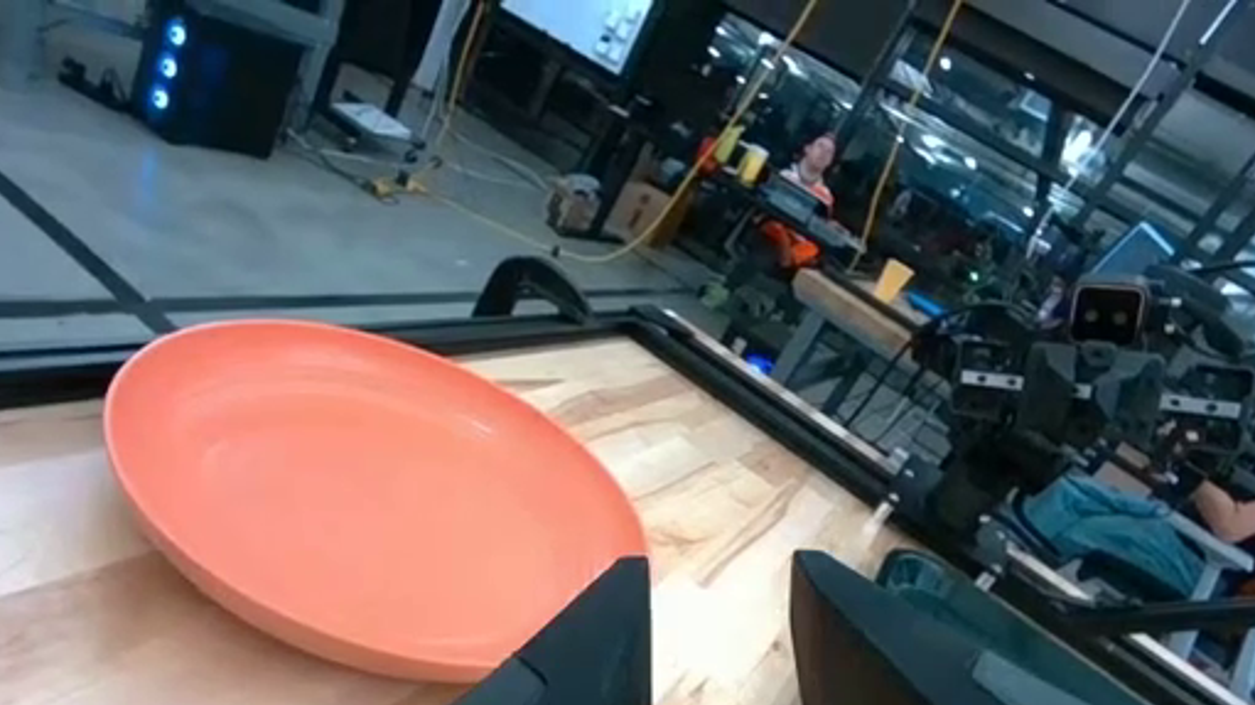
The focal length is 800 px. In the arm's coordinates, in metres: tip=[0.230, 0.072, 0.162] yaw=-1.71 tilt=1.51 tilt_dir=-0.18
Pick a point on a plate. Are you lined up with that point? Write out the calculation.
Plate: at (345, 529)
Spot straight below the gripper: below the picture
Error right in the picture ≈ -0.072 m
Error up in the picture ≈ 0.222 m
Picture right, in the arm's axes = (cos(yaw), sin(yaw)) = (cos(-1.71), sin(-1.71)) = (-0.139, -0.990)
Picture up, in the arm's axes = (-sin(yaw), cos(yaw)) = (0.990, -0.139)
Move = error right * picture right + error up * picture up = -0.072 * (-0.139, -0.990) + 0.222 * (0.990, -0.139) = (0.230, 0.040) m
Target = tip + move = (0.230, 0.072) + (0.230, 0.040) = (0.460, 0.112) m
Distance to move = sqrt(0.230^2 + 0.040^2) = 0.233 m
Lined up (within 0.02 m)? 0.233 >= 0.02, so no
